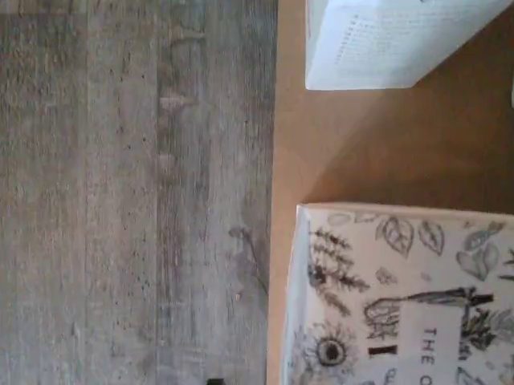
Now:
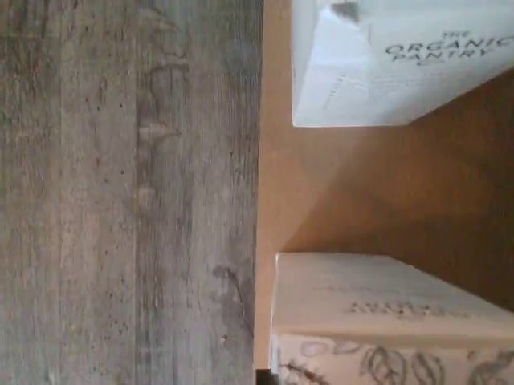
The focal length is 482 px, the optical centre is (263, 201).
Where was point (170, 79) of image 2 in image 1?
[189, 51]
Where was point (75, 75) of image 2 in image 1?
[100, 48]
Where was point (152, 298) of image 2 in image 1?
[172, 257]
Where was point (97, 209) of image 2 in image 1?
[121, 174]
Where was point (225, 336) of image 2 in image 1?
[240, 292]
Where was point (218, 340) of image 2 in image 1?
[233, 296]
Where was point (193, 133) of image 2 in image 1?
[210, 102]
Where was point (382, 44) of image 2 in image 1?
out of view
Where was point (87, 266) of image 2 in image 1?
[111, 227]
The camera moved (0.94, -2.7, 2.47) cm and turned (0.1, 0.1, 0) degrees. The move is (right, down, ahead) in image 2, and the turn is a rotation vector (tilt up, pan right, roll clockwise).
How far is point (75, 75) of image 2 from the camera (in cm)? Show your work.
Match in image 1: (100, 48)
Lens distortion: small
Without the rotation = (100, 48) rotated by (-0.1, -0.1, 0) degrees = (99, 49)
Shift in y = 49 - 75 = -26 px
Pixels from centre = 49 - 201 = -152 px
Depth = (focal length · move down - pixels from centre · move ahead) / shift = (482 · (-2.7) - (-152) · 2.47) / (-26) = (-1301.4 - (-375.44)) / (-26) = -925.96 / (-26) = 35.6 cm
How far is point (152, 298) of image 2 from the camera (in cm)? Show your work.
Match in image 1: (172, 257)
Lens distortion: small
Without the rotation = (172, 257) rotated by (-0.1, -0.1, 0) degrees = (171, 258)
Shift in y = 258 - 298 = -40 px
Pixels from centre = 258 - 201 = 57 px
Depth = (focal length · move down - pixels from centre · move ahead) / shift = (482 · (-2.7) - 57 · 2.47) / (-40) = (-1301.4 - 140.79) / (-40) = -1442.19 / (-40) = 36.1 cm
